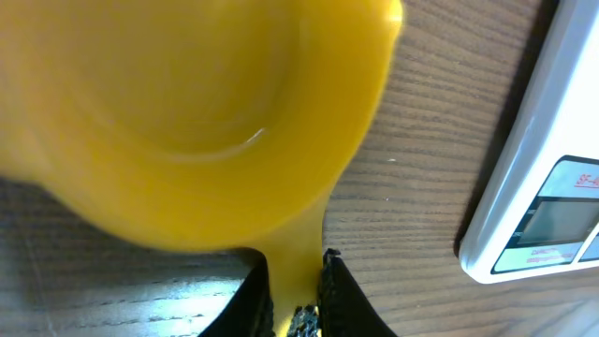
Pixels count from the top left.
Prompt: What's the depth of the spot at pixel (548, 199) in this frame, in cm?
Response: 12 centimeters

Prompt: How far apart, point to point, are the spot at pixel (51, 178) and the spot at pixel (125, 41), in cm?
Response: 3 centimeters

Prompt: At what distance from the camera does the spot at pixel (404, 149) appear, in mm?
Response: 107 millimeters

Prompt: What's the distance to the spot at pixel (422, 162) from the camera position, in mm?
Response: 113 millimeters

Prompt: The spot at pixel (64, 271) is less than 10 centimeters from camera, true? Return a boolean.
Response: True

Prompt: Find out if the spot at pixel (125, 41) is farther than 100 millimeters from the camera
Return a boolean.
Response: False

